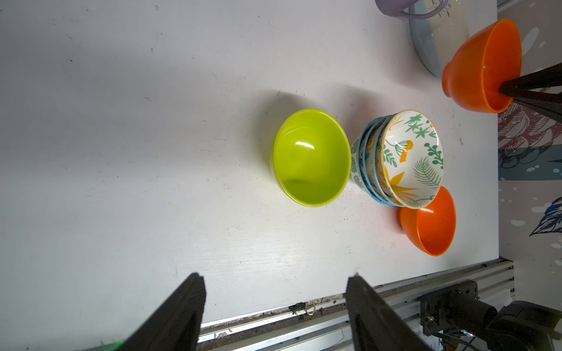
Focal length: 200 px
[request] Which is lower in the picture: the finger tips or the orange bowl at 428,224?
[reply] the finger tips
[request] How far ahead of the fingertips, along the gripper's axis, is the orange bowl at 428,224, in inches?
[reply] 8.8
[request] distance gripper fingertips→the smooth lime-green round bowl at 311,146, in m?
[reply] 0.207
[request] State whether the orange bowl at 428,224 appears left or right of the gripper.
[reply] right
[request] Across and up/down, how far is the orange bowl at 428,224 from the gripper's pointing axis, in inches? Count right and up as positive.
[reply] 11.1, -6.3
